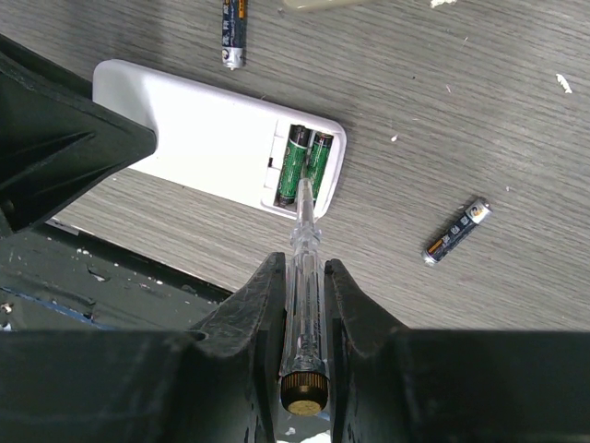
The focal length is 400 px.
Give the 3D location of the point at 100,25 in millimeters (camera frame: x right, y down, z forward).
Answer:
(-103, -103, 213)

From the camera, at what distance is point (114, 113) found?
0.594 ft

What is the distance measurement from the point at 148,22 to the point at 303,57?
0.272 feet

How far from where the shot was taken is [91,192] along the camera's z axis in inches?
10.20

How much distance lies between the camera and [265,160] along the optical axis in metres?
0.203

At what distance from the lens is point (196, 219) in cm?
24.7

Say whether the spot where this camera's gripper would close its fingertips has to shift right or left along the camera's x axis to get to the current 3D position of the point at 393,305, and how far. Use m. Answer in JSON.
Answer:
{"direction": "right", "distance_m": 0.055}

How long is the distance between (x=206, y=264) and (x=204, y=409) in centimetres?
21.7

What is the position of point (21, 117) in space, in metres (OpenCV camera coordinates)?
(-0.101, -0.038, 0.151)

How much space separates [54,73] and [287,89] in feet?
0.361

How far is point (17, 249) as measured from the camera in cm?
29.7

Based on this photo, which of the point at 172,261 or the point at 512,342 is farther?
the point at 172,261

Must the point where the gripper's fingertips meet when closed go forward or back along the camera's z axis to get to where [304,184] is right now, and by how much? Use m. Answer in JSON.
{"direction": "forward", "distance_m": 0.035}

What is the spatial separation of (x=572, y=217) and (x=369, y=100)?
4.55 inches

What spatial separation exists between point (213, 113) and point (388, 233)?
0.364ft

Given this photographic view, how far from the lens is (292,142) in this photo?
19.7 centimetres

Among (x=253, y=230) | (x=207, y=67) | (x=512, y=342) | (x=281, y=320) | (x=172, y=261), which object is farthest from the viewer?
(x=172, y=261)

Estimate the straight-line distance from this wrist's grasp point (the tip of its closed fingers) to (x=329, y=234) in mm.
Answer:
80

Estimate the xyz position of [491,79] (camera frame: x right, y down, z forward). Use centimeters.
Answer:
(8.9, -6.4, 17.5)

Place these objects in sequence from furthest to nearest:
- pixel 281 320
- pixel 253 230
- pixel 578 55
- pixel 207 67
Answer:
1. pixel 253 230
2. pixel 207 67
3. pixel 578 55
4. pixel 281 320

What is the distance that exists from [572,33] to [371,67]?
84 millimetres

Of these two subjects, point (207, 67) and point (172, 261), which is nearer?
point (207, 67)

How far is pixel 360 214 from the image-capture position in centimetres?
21.8

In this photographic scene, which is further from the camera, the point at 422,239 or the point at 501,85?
the point at 422,239

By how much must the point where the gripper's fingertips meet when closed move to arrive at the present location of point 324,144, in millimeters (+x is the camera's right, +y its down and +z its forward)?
(11, -55, 46)

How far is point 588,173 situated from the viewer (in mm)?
179

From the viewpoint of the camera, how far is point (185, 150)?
0.690ft
